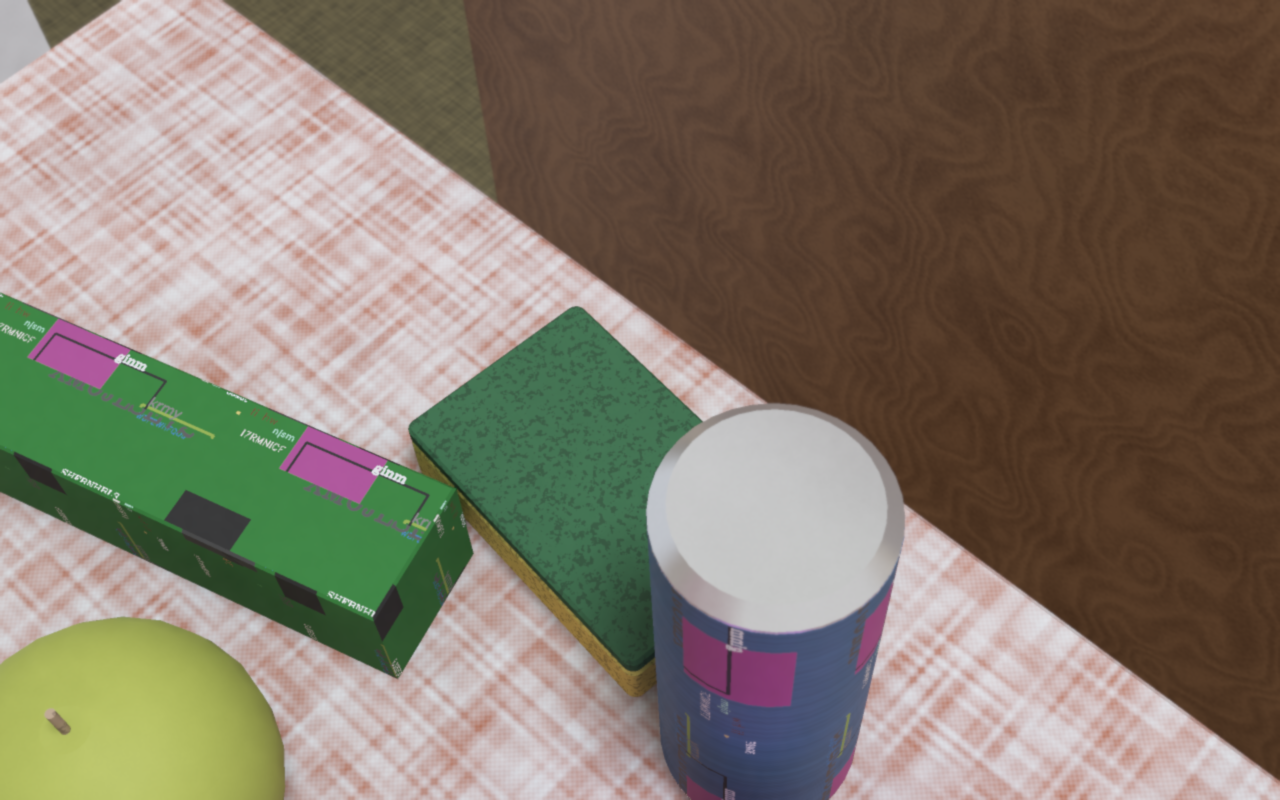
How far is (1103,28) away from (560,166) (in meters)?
0.373

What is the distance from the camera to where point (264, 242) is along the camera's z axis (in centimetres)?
53.9

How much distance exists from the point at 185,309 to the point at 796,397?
0.360 metres

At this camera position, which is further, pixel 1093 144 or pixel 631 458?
pixel 1093 144

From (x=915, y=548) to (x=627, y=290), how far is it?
0.413 m

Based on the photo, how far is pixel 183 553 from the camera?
17.79 inches

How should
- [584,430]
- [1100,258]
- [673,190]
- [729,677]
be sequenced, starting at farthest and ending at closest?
[673,190]
[1100,258]
[584,430]
[729,677]

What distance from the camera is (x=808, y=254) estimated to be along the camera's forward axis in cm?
70.6

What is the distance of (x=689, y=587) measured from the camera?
323mm

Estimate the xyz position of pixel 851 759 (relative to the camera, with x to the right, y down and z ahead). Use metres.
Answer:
(0.055, 0.094, 0.424)

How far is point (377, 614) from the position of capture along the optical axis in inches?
16.60

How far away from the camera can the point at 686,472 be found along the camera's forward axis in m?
0.334

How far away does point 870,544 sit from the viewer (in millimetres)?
324

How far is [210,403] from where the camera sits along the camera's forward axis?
457mm

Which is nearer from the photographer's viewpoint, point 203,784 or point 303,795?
point 203,784

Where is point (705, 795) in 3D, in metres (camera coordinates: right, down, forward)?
(0.017, 0.102, 0.417)

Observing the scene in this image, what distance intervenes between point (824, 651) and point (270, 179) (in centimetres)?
30.4
